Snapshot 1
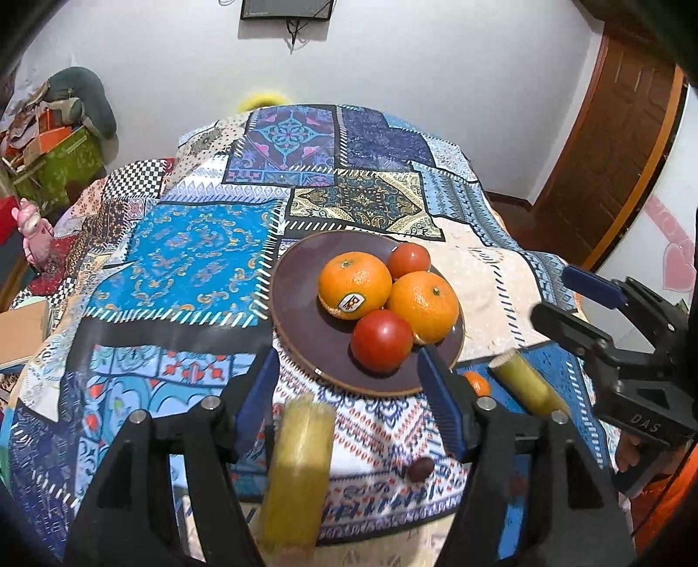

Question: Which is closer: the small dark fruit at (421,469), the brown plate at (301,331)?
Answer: small dark fruit

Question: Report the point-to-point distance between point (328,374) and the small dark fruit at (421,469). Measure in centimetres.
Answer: 10.0

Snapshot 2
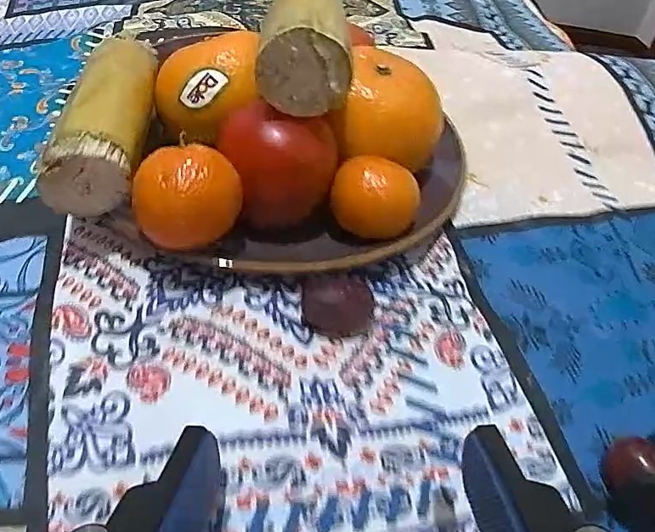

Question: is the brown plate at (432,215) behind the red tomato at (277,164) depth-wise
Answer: Yep.

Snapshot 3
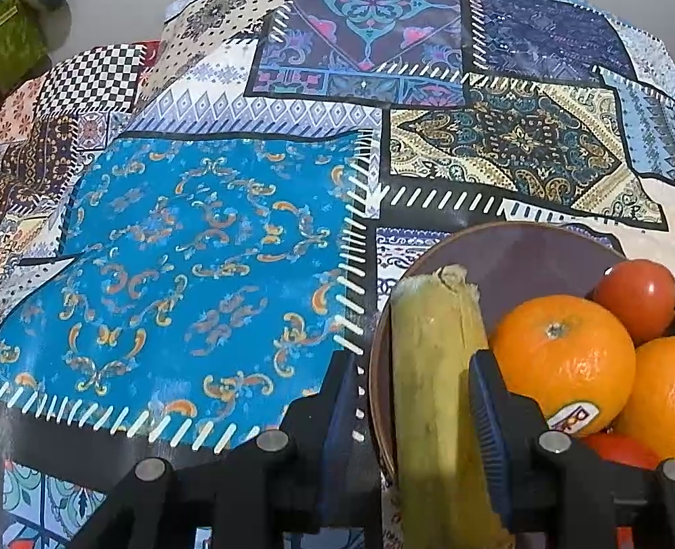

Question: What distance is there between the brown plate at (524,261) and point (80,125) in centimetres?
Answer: 71.7

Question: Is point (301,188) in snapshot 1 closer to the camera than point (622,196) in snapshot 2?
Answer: Nope.

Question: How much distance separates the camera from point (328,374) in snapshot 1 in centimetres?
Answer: 18.8

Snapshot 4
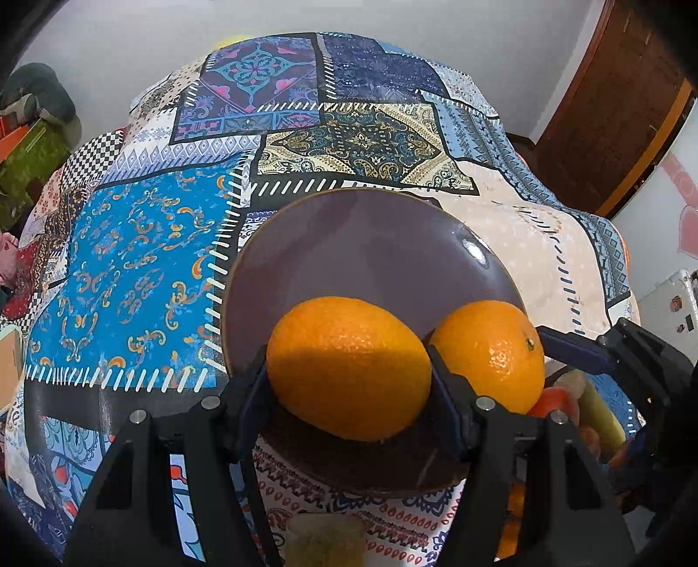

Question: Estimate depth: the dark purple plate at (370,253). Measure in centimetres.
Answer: 17.4

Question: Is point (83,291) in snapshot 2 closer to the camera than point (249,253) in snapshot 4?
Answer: Nope.

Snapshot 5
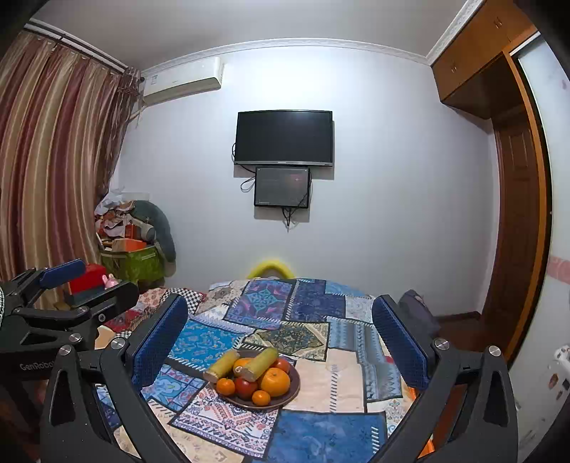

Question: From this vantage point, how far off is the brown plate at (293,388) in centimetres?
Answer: 39.2

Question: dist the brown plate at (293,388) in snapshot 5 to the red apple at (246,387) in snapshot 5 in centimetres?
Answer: 10.9

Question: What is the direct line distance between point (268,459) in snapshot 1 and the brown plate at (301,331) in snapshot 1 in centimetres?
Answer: 10.5

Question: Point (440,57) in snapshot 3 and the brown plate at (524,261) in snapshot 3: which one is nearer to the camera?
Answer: brown plate at (524,261) in snapshot 3

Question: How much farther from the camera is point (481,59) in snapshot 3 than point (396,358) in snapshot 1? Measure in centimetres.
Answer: 16.9

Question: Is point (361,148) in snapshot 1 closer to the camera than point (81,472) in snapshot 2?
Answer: Nope.

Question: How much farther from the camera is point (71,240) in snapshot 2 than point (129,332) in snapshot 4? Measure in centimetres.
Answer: 7.4

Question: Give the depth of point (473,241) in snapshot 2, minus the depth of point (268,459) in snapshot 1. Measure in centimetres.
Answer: 8.0

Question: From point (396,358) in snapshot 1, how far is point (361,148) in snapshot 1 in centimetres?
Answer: 44.1

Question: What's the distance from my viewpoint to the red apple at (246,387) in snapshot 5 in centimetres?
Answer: 35.0

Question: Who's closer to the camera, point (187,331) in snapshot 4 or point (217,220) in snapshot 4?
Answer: point (187,331) in snapshot 4

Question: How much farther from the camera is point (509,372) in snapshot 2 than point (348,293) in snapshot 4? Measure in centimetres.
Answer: 2.7

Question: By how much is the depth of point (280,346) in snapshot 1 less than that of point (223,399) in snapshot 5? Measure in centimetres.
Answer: 12.6

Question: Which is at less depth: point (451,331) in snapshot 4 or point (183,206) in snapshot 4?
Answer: point (451,331) in snapshot 4

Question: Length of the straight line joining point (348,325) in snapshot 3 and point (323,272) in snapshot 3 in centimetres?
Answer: 3.1

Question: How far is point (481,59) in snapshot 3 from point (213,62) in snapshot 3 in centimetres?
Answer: 26.0

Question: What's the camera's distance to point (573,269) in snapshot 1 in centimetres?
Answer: 14.7

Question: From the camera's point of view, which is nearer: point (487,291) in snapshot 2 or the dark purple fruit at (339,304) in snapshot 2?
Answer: dark purple fruit at (339,304) in snapshot 2

